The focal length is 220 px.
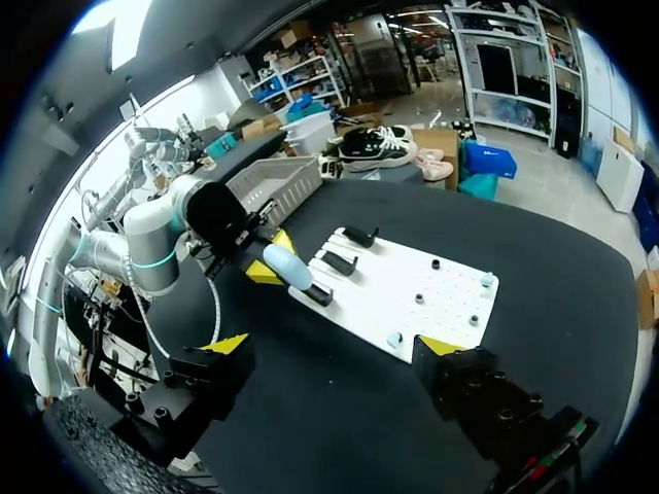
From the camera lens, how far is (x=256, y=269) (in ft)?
0.714

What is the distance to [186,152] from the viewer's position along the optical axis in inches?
42.82

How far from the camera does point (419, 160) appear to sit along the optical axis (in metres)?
0.805

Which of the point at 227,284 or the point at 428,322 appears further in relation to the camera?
the point at 227,284

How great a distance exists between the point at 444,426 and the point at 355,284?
0.777 feet

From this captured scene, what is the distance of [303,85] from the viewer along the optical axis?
2961 mm

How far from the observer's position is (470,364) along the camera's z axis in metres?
0.060

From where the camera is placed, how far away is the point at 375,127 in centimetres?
208.2

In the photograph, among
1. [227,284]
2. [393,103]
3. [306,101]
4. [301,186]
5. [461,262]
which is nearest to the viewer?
[461,262]

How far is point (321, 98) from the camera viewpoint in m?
2.979

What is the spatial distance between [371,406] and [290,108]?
115.51 inches

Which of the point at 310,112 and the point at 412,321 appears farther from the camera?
the point at 310,112

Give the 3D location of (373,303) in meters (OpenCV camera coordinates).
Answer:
(0.055, 0.062, 0.295)

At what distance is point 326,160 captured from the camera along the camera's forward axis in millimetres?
931

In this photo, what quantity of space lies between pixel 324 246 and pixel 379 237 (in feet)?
0.330

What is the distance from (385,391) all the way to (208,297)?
423mm

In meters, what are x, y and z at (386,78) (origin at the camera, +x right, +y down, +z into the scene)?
(1.102, -3.768, 3.292)

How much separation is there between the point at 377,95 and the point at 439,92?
1.508 meters

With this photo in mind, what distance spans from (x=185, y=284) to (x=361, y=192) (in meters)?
0.541

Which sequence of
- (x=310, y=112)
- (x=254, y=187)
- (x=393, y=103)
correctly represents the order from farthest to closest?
(x=393, y=103), (x=310, y=112), (x=254, y=187)

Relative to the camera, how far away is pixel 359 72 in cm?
276.2

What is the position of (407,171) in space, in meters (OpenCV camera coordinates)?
(0.262, -0.312, 0.701)

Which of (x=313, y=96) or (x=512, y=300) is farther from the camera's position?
(x=313, y=96)
